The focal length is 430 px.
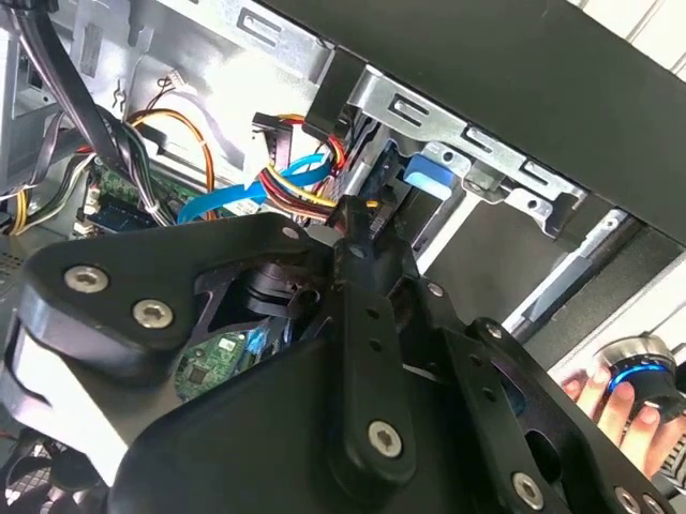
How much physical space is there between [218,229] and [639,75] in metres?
0.117

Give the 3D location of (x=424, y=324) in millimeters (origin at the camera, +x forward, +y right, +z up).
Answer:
(110, 22, -18)

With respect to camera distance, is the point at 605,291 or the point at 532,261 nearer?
the point at 605,291

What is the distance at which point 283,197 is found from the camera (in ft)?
0.515

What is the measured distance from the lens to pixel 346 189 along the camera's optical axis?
0.162 m

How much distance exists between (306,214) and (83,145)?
0.630 ft

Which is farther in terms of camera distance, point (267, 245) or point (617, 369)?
point (617, 369)

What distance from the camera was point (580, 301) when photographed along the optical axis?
15.2 cm

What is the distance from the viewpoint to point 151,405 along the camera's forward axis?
0.214 ft

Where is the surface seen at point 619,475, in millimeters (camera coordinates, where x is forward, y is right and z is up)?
(83, 55, -43)

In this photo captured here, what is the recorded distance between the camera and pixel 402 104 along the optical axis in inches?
4.84

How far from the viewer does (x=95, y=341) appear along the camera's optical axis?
0.062 m

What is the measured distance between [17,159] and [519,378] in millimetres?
247

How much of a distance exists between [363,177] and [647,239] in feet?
0.319

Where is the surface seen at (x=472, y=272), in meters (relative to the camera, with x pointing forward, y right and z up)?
(0.243, 0.075, -0.010)

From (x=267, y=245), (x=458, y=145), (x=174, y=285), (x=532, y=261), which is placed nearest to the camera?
(x=174, y=285)

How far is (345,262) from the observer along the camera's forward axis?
11.3 centimetres

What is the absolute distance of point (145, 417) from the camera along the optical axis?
0.063m

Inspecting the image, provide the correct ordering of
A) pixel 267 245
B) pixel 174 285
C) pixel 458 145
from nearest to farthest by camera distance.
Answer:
pixel 174 285
pixel 267 245
pixel 458 145

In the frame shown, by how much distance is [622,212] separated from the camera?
0.457ft

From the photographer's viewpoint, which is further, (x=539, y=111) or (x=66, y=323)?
(x=539, y=111)

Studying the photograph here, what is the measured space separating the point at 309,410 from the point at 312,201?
0.342 ft

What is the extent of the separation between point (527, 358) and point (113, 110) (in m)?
0.243
